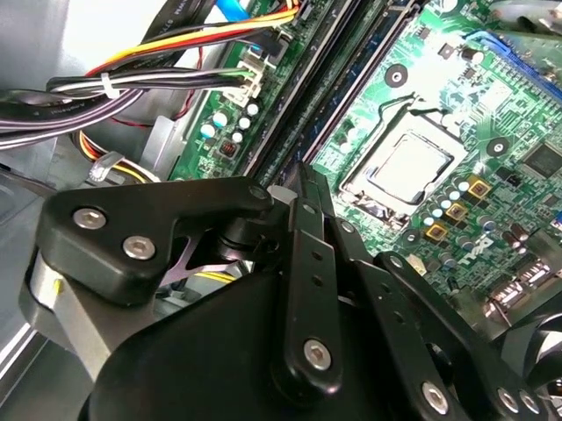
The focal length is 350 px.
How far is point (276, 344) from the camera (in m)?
0.065
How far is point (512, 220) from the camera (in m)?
0.225
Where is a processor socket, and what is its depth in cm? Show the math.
Location: (407, 161)
Endpoints: (364, 209), (438, 124)
Size in pixels = sqrt((438 - 364)^2 + (209 - 124)^2) = 113 px
True size ≈ 6.6 cm
Depth = focal length * true size / size in pixels = 350 * 6.6 / 113 = 20.4 cm
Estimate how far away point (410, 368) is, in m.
0.069
